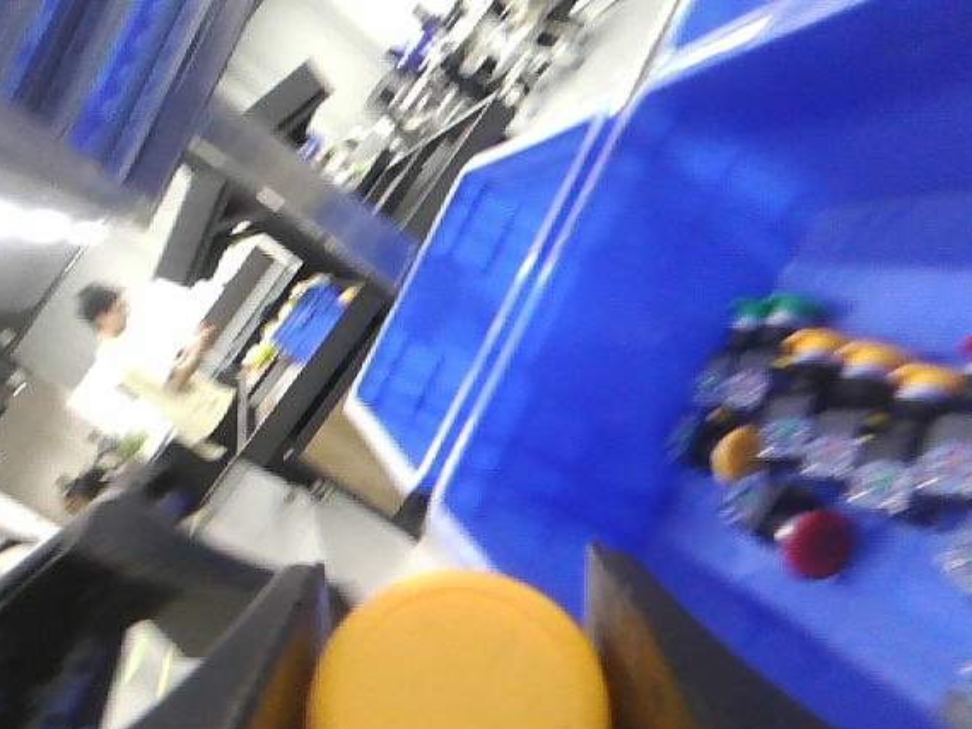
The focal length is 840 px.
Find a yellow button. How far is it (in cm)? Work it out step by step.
Pixel: (458, 700)
Opposite edges: (311, 694), (605, 694)
Span in pixels = 605 - 311 = 294 px
True span: about 3.4 cm
Distance from the camera = focal length * true span / span in pixels = 840 * 3.4 / 294 = 9.7 cm
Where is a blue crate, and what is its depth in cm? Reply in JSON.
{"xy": [805, 152], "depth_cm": 52.2}
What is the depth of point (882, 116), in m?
0.44
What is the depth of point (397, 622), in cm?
10.0
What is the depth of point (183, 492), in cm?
25.5
